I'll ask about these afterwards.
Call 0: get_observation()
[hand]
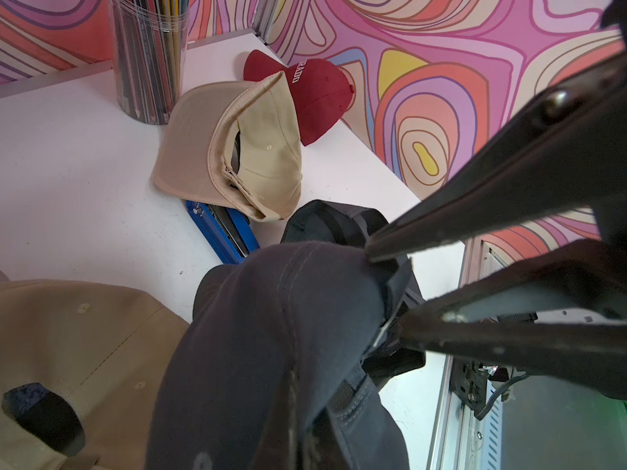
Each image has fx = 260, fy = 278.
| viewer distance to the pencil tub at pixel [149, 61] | 304 mm |
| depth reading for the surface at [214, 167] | 342 mm |
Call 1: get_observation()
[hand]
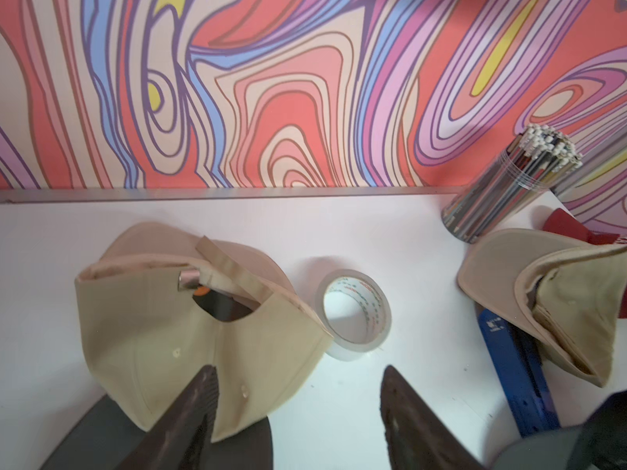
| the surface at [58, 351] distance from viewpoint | 254 mm |
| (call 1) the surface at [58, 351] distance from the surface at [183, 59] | 319 mm |
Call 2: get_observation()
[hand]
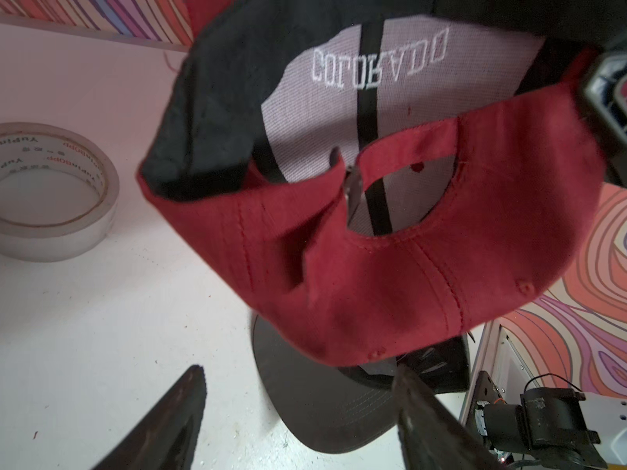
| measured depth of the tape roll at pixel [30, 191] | 213 mm |
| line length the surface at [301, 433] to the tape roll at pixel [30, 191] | 327 mm |
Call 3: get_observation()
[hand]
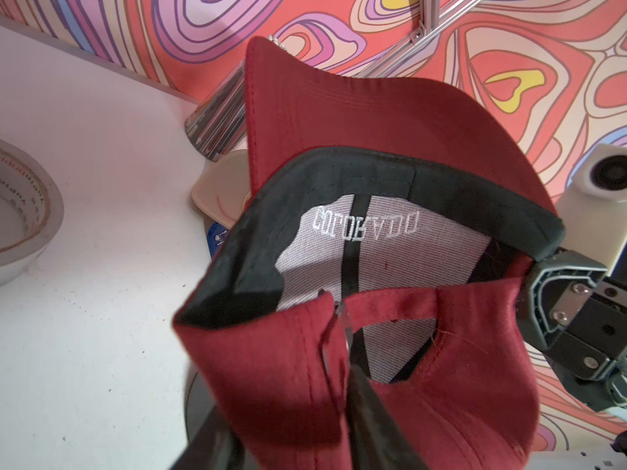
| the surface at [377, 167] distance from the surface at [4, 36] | 396 mm |
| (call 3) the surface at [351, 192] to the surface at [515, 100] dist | 705 mm |
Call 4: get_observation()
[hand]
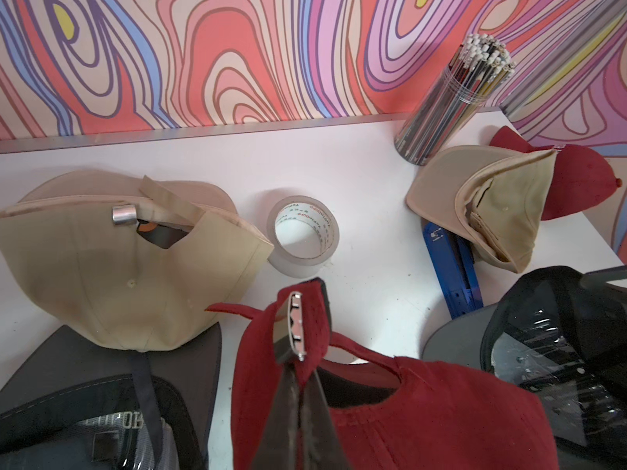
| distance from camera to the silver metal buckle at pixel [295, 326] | 90 mm |
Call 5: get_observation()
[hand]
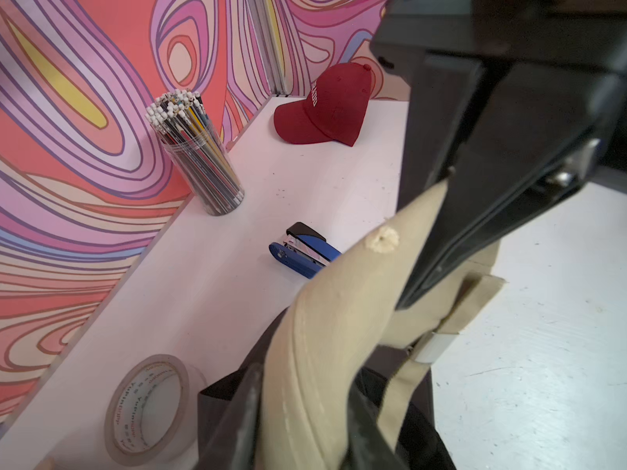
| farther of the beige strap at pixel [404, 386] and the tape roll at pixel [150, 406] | The tape roll |
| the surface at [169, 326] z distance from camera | 380 mm |
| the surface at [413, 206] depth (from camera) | 91 mm |
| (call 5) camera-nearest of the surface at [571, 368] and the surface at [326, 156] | The surface at [571, 368] |
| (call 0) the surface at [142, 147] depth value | 355 mm |
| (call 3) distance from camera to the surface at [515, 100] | 627 mm |
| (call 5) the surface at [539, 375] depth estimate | 285 mm |
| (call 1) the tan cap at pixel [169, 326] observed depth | 242 mm |
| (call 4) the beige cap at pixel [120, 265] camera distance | 250 mm |
